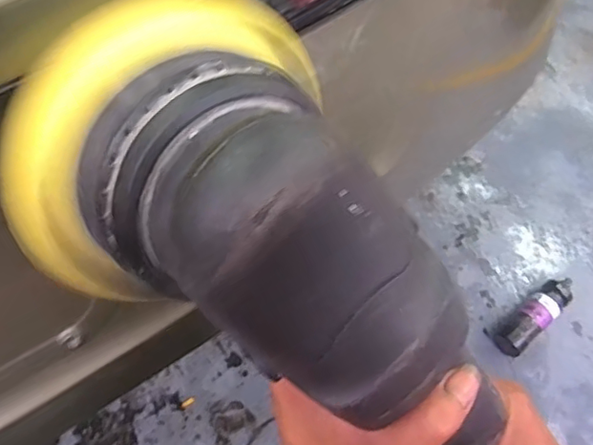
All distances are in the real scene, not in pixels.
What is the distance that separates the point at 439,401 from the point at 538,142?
187.4 centimetres

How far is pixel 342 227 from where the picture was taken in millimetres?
176

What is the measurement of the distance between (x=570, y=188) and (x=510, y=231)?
0.27 metres

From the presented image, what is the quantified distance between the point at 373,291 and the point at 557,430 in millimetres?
1625

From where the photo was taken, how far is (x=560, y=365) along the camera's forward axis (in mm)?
1617

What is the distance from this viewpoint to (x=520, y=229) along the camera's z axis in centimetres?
178.2

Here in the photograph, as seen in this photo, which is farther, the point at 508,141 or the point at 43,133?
the point at 508,141

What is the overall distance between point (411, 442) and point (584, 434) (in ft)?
5.15

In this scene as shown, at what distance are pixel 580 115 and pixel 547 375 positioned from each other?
95.5 centimetres

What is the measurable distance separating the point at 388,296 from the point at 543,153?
75.06 inches

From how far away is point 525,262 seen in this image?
172.8 centimetres

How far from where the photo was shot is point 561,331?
165.2cm

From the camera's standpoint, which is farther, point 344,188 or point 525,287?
point 525,287

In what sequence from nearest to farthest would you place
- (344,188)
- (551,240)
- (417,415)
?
(344,188), (417,415), (551,240)

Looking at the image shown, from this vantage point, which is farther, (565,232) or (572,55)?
(572,55)

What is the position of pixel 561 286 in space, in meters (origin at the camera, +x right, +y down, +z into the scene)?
(0.764, 0.186, 1.652)

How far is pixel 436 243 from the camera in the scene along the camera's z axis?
1765 mm

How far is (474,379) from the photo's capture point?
25.9cm

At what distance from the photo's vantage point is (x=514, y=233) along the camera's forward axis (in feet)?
5.81

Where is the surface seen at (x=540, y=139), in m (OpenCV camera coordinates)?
(0.825, -0.280, 1.938)

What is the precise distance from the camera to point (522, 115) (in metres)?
1.99

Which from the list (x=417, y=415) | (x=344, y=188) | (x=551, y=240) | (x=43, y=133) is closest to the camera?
(x=344, y=188)

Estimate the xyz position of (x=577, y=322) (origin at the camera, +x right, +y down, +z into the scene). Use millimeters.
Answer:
(819, 291, 1668)
